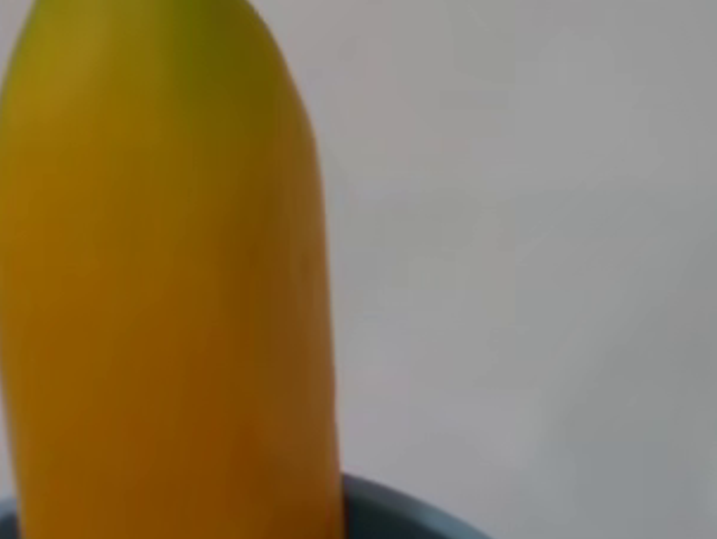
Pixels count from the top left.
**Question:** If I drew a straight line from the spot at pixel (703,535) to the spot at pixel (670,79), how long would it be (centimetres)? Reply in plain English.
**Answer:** The vector from the spot at pixel (703,535) to the spot at pixel (670,79) has a length of 14.3 centimetres.

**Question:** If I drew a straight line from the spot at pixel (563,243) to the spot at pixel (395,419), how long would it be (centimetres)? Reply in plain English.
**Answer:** The vector from the spot at pixel (563,243) to the spot at pixel (395,419) has a length of 6.6 centimetres.

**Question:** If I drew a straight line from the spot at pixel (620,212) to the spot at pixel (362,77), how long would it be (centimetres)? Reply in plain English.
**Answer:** The vector from the spot at pixel (620,212) to the spot at pixel (362,77) has a length of 9.9 centimetres.

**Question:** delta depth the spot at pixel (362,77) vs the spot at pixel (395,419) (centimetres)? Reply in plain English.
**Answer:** Relative to the camera, the spot at pixel (362,77) is deeper than the spot at pixel (395,419) by 8.5 centimetres.

